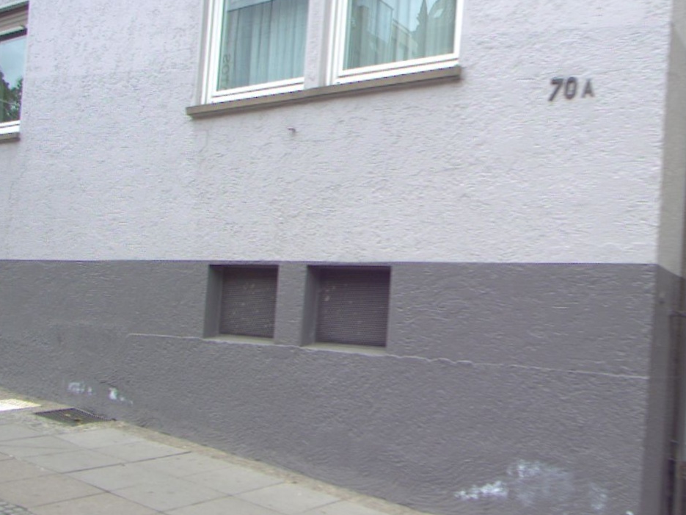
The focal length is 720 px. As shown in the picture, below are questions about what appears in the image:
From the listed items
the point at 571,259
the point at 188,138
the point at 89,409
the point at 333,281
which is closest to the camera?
the point at 571,259

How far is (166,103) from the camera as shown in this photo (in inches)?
266

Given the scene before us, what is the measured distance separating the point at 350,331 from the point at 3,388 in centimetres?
427

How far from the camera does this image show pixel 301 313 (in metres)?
5.43

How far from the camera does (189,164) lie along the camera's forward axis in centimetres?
646

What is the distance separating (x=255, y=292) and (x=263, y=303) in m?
0.15

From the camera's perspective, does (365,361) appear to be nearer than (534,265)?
No

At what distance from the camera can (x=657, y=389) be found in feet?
12.6

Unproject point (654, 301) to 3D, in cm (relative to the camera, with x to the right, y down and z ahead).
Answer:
(172, 23, 380)

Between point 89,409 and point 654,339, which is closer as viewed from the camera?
point 654,339

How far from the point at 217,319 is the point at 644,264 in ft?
11.8

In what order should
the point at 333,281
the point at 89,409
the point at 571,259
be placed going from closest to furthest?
the point at 571,259 < the point at 333,281 < the point at 89,409

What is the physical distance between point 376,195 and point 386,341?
982mm

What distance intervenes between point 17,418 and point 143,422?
1158mm

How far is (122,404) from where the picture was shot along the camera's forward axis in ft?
21.7

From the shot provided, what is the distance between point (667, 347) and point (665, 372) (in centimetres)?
16

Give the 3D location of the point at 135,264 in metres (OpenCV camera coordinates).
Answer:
(-1.76, 0.08, 6.75)

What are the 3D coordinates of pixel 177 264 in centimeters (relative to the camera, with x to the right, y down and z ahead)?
(-134, 7, 639)

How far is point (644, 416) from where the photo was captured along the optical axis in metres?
3.73

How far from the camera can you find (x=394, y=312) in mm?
4878

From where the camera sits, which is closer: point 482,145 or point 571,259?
point 571,259

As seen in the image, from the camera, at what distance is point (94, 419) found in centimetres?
686

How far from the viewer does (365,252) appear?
515cm
